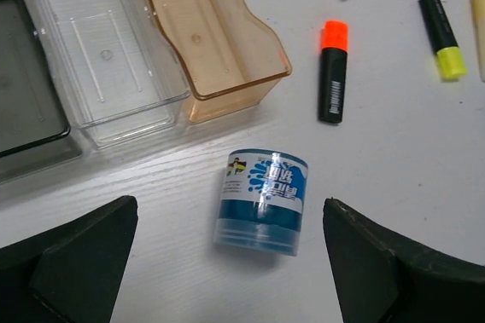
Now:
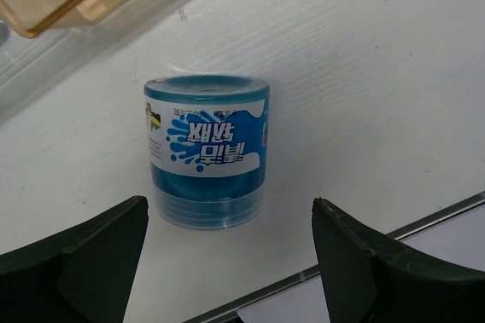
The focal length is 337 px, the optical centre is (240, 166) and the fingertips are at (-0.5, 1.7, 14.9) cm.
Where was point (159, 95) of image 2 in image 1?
[247, 151]
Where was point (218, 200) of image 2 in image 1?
[275, 225]
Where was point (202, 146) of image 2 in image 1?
[272, 182]
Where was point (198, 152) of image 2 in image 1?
[269, 185]
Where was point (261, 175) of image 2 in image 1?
[297, 224]
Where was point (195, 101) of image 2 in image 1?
[272, 154]
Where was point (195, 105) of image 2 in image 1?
[272, 155]
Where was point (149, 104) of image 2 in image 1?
[237, 158]
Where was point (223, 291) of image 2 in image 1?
out of view
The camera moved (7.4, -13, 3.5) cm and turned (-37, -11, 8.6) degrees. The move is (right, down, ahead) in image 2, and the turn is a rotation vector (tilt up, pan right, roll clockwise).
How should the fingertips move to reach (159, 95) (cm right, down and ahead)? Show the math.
Match in image 1: (247, 151)
Lens distortion: small
With the camera's turn undone = (247, 151) rotated by (37, 11, -8.6) degrees = (304, -124)
Parallax in y = -124 − 95 = -219 px
Pixels from centre = -124 − 166 = -290 px
Depth = (focal length × move down − pixels from centre × move ahead) / parallax = (337 × (-13) − (-290) × 3.5) / (-219) = (-4381 − (-1015)) / (-219) = -3366 / (-219) = 15.4 cm
Right of the camera = (x − centre x) × depth / focal length = (159 − 240) × 15.4 / 337 = -3.7 cm
Down from the camera = (y − centre y) × depth / focal length = (95 − 166) × 15.4 / 337 = -3.2 cm
From the fingertips = (right, down, depth) − fingertips = (-3.7, -3.2, 15.4) − (-0.5, 1.7, 14.9) = (-3.2, -4.9, 0.5) cm
Between the fingers? no
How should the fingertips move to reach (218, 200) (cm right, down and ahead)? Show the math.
Match in image 1: (275, 225)
Lens distortion: small
With the camera's turn undone = (275, 225) rotated by (37, 11, -8.6) degrees = (344, -22)
Parallax in y = -22 − 200 = -222 px
Pixels from centre = -22 − 166 = -188 px
Depth = (focal length × move down − pixels from centre × move ahead) / parallax = (337 × (-13) − (-188) × 3.5) / (-222) = (-4381 − (-658)) / (-222) = -3723 / (-222) = 16.8 cm
Right of the camera = (x − centre x) × depth / focal length = (218 − 240) × 16.8 / 337 = -1.1 cm
Down from the camera = (y − centre y) × depth / focal length = (200 − 166) × 16.8 / 337 = 1.7 cm
From the fingertips = (right, down, depth) − fingertips = (-1.1, 1.7, 16.8) − (-0.5, 1.7, 14.9) = (-0.6, 0.0, 1.9) cm
Between the fingers? maybe
